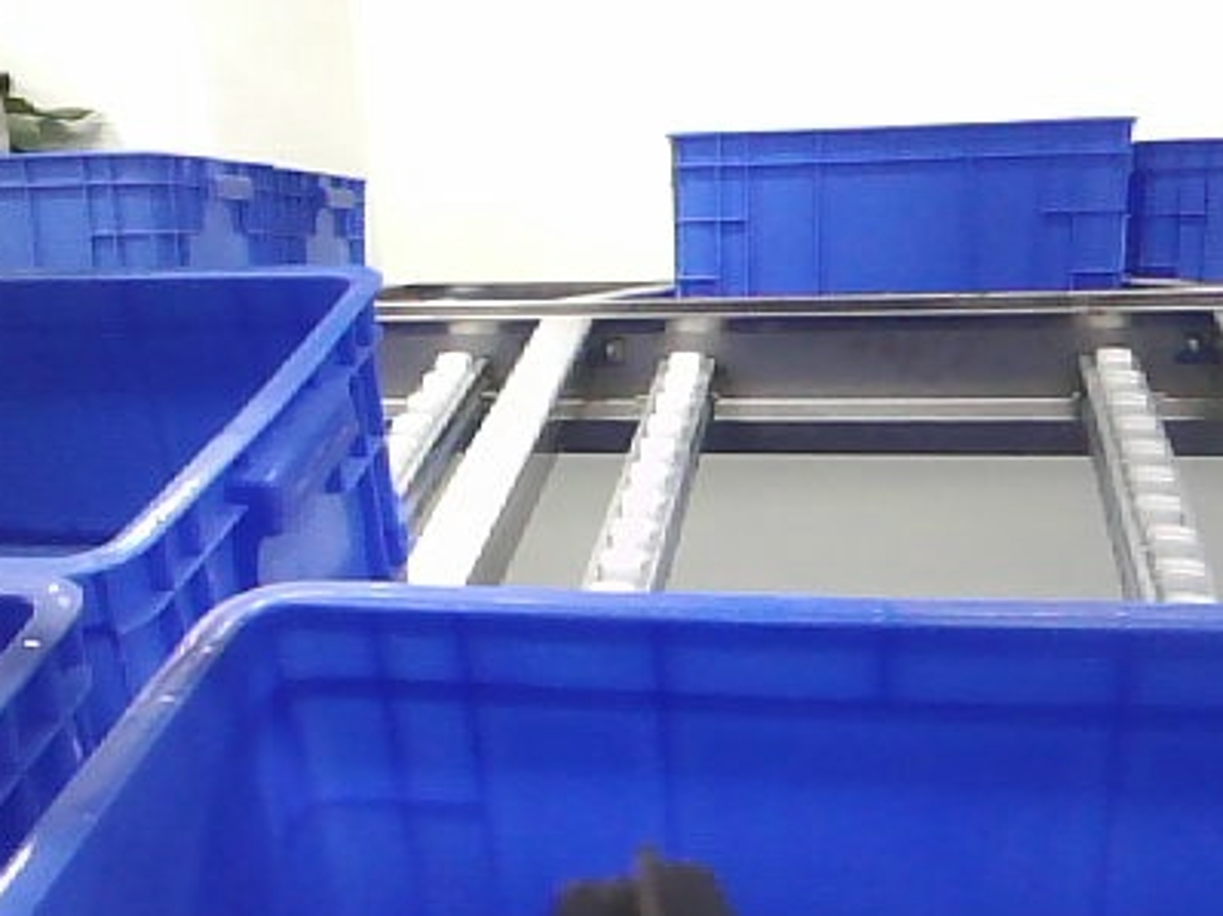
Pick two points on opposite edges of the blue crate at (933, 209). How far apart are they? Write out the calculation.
Physical size: about 41.2 cm
Opposite edges: (680, 212), (1127, 204)
Apparent size = sqrt((1127 - 680)^2 + (212 - 204)^2) = 447 px
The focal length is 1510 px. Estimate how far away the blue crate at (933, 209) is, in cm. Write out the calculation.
Distance from the camera = focal length * physical size / apparent size = 1510 * 41.2 / 447 = 139.2 cm
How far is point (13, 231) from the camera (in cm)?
149.4
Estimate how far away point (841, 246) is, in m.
1.44
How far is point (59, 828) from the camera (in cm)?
39.4
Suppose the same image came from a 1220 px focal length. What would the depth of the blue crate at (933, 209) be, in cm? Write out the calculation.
Distance from the camera = focal length * physical size / apparent size = 1220 * 41.2 / 447 = 112.4 cm
